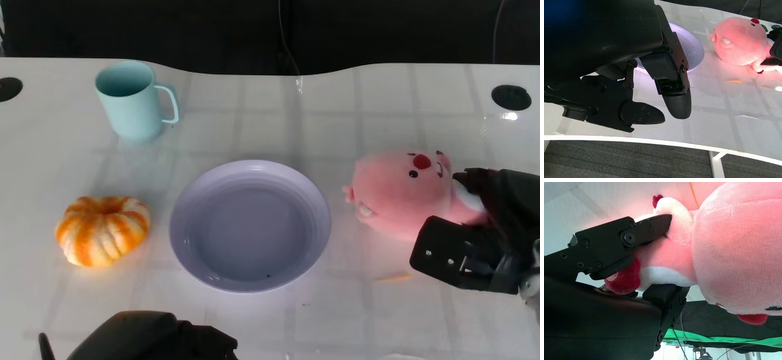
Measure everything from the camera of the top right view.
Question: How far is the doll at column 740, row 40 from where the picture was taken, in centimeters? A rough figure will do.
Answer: ~33cm

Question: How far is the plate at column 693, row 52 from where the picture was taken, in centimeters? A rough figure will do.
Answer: ~36cm

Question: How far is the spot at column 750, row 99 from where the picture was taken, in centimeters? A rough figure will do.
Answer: ~33cm

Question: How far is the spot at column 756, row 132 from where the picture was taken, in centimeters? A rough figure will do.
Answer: ~28cm

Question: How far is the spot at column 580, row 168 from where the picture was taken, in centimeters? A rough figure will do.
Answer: ~80cm

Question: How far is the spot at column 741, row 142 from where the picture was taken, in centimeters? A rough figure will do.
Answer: ~26cm

